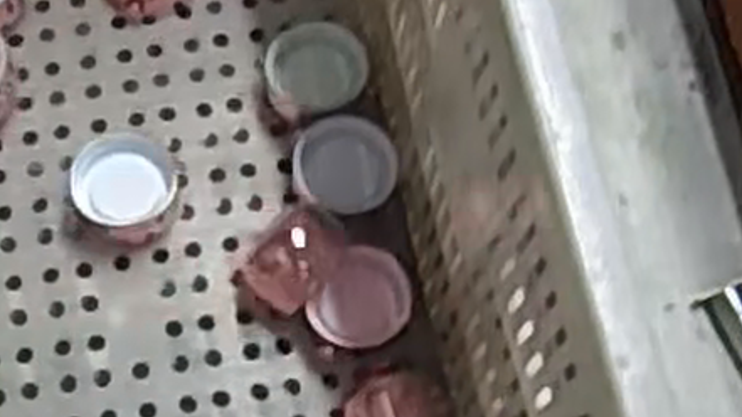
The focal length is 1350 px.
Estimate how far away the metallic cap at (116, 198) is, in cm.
77.1
